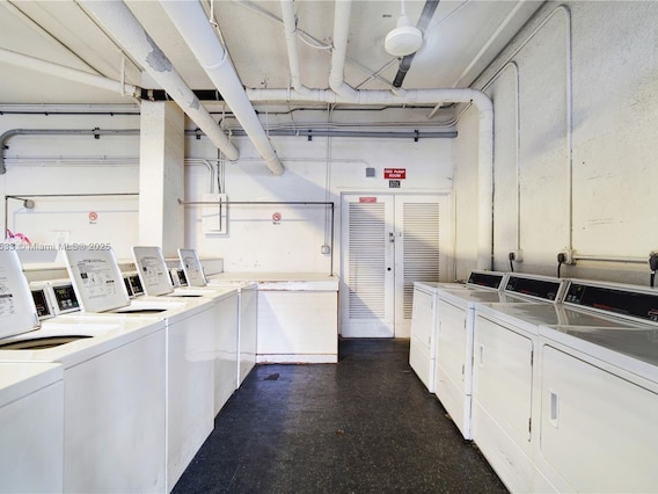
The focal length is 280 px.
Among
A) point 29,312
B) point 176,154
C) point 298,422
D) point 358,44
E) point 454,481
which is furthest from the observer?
point 176,154

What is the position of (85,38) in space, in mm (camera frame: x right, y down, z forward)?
(-2139, -1825, 2499)

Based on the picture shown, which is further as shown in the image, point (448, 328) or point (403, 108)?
point (403, 108)

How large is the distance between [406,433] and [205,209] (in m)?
3.28

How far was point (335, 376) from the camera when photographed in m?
2.61

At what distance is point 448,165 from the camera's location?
3706 millimetres

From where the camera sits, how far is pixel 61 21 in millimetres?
2308

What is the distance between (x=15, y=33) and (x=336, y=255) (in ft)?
12.0

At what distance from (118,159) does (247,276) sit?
2.23 m

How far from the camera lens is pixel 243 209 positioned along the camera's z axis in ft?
12.2

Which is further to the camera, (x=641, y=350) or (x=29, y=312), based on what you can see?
(x=29, y=312)

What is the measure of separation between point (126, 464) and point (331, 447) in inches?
42.0

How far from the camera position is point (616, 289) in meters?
1.33

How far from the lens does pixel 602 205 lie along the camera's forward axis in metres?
1.64

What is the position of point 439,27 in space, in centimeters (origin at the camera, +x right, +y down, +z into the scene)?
(90, -178, 228)

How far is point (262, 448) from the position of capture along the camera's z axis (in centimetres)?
166

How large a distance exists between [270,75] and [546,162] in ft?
8.83

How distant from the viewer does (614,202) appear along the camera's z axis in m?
1.57

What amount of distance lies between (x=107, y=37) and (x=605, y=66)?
370 cm

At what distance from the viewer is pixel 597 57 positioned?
5.44 feet

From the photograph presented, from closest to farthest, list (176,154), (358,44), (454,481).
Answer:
(454,481) → (358,44) → (176,154)

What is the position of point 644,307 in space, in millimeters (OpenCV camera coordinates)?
(1329, 256, 1167)

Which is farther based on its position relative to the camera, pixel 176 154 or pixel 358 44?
pixel 176 154
